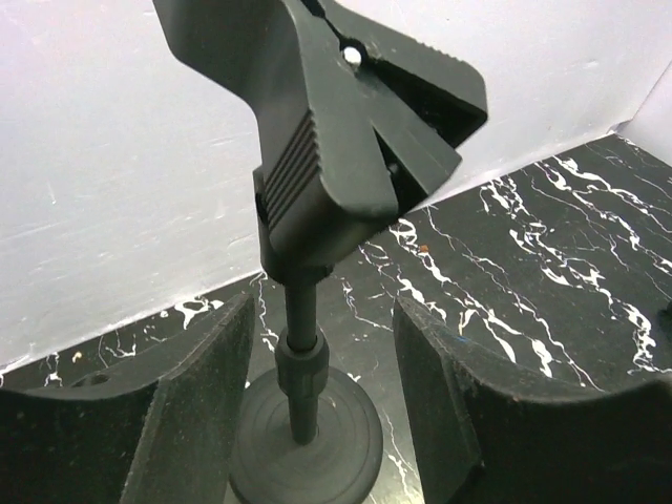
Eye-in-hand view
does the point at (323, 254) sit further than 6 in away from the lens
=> No.
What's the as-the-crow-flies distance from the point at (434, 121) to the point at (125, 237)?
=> Approximately 10.4 in.
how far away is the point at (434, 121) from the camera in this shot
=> Approximately 3.3 in.
